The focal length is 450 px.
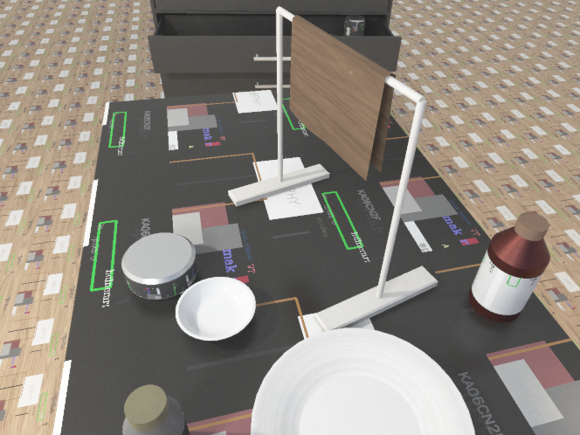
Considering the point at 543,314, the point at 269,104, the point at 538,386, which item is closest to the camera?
the point at 538,386

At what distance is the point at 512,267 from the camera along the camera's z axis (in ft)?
1.491

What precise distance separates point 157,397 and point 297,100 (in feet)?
1.163

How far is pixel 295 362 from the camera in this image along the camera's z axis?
450 mm

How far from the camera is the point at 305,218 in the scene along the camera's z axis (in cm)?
64.4

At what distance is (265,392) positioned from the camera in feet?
1.384

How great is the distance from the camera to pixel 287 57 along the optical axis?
1.462 metres

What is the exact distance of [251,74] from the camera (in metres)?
1.610

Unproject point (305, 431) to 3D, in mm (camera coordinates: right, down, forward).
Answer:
(14, 198, 412)

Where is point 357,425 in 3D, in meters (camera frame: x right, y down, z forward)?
(0.064, 0.196, 0.416)

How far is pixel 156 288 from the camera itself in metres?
0.516

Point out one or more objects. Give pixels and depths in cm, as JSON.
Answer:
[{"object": "plate", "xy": [361, 415], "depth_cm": 42.4}, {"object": "can", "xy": [160, 265], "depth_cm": 52.6}, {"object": "bottle", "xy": [157, 434], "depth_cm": 33.9}]

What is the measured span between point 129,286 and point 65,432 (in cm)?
16.5

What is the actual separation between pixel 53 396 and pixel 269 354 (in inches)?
34.05

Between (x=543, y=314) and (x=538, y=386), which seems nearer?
(x=538, y=386)

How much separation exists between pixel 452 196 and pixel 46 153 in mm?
1734

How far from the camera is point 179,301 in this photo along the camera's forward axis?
0.506 m
